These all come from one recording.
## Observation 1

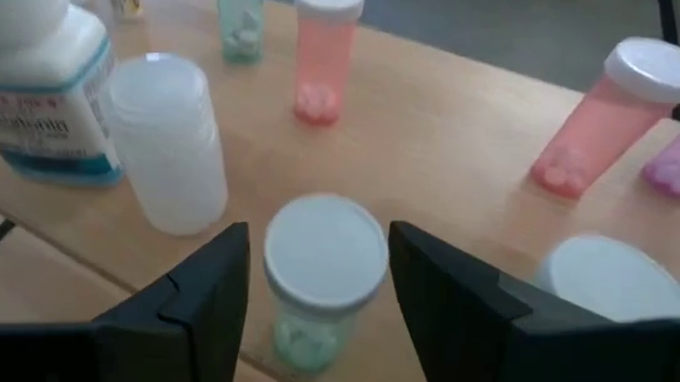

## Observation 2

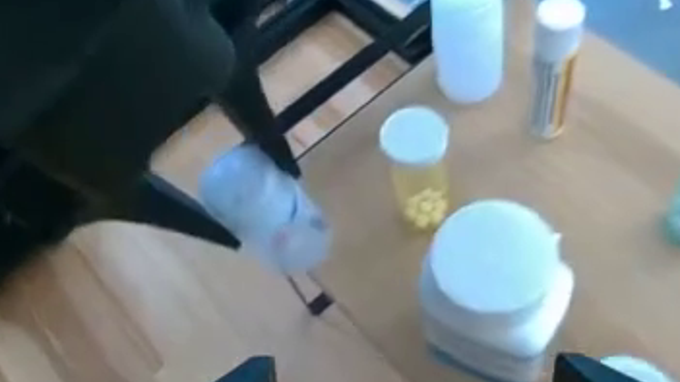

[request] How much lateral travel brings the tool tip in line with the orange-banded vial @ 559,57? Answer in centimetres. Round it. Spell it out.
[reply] Seven centimetres right.
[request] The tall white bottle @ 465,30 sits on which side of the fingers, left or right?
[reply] Right.
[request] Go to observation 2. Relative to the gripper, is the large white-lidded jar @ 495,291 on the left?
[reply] No.
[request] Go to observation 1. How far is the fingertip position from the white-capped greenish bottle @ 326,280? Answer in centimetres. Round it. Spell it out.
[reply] Three centimetres.
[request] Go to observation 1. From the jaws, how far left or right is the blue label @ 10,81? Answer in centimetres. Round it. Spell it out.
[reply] Ten centimetres left.
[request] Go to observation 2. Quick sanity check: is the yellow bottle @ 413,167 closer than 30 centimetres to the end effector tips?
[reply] Yes.
